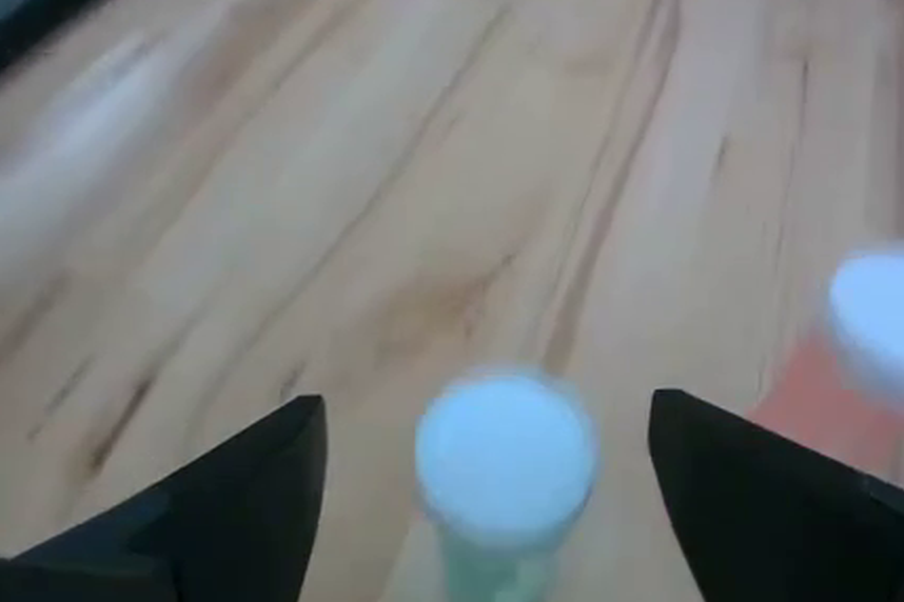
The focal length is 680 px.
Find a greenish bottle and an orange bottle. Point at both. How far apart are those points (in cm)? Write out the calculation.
Greenish bottle: at (504, 487), depth ~ 9.4 cm
Orange bottle: at (890, 348), depth ~ 10.3 cm
Difference in the image plane ~ 6.3 cm
Depth difference = 10.3 - 9.4 = 0.9 cm
Distance = sqrt(difference in the image plane**2 + depth difference**2) = sqrt(6.3**2 + 0.9**2) = 6.4 cm
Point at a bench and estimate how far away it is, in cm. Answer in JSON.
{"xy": [371, 192], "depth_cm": 22.0}
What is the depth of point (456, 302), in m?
0.19
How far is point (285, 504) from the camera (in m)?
0.09
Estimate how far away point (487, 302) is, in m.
0.19
